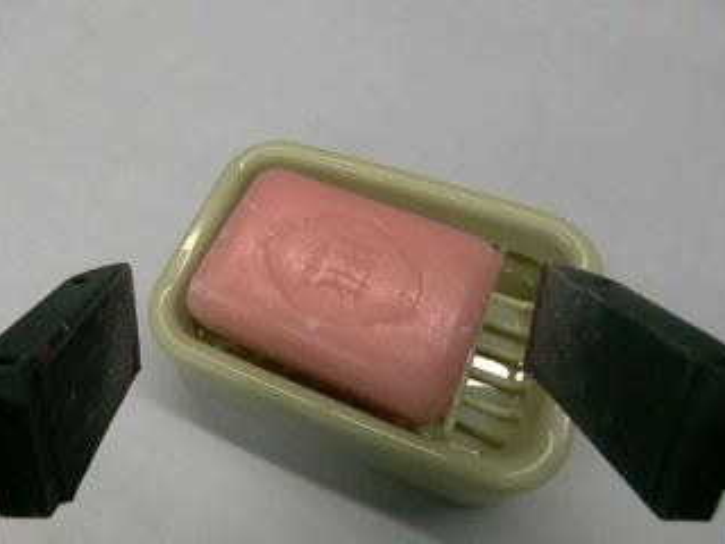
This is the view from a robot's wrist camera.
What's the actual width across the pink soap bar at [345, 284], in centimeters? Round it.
I'd put it at 5 centimeters.
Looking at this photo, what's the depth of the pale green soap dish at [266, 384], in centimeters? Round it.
That's 13 centimeters.
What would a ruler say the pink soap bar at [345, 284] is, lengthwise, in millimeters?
Best guess, 75 millimeters.
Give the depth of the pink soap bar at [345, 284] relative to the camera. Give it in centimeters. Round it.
13 centimeters from the camera.
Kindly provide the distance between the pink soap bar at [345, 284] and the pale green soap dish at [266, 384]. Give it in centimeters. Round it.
~3 centimeters
